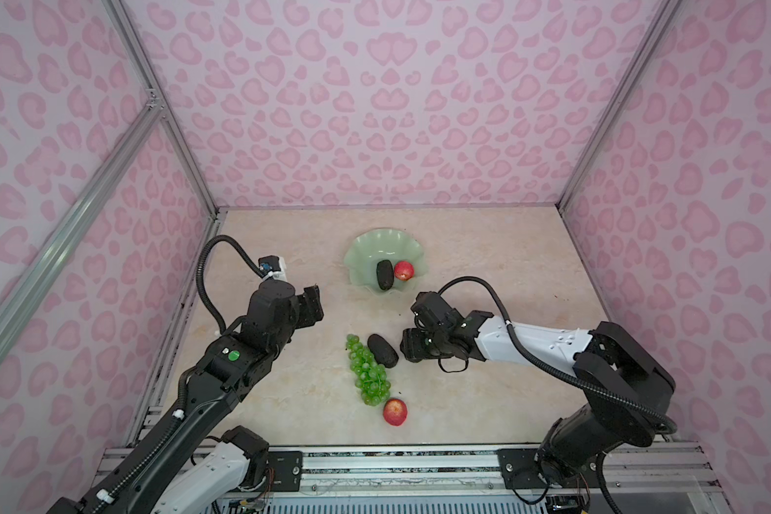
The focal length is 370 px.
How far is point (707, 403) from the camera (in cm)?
75.9
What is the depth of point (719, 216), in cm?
73.6
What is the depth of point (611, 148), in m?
1.031
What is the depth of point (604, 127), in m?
1.014
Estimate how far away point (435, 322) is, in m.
0.714
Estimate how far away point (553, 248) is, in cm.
112.4
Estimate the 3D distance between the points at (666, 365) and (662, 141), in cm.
52.4
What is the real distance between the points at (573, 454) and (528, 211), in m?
0.783
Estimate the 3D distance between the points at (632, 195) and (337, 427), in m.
0.939
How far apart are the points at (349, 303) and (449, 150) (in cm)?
54.0
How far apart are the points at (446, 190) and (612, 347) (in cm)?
78.4
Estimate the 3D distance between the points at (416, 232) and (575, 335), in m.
0.695
